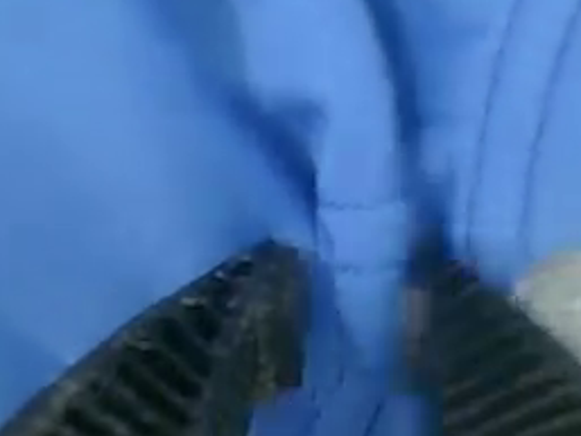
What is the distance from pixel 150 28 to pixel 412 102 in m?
0.034

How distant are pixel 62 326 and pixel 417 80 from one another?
5.8 cm

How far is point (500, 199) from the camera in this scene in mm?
128

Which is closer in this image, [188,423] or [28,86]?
[188,423]

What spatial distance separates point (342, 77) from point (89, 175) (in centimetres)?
3.5

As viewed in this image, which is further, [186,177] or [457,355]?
[186,177]

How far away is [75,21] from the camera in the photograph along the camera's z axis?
0.127 metres

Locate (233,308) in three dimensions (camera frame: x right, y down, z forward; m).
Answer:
(-0.006, 0.010, 0.120)

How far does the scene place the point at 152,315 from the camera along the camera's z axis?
116 millimetres

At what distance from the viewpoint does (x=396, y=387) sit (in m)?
0.138

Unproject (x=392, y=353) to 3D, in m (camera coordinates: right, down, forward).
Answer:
(0.013, 0.018, 0.136)

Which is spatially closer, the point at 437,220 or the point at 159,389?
the point at 159,389

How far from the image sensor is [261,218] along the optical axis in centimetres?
13.5

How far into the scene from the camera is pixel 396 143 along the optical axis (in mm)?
126

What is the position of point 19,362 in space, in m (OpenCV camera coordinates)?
(-0.036, 0.019, 0.143)

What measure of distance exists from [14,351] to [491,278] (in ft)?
0.211

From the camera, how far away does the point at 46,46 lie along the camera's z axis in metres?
0.128

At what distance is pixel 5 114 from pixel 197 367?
0.043 metres

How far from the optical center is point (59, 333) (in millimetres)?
141

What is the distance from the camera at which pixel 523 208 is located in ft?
0.420
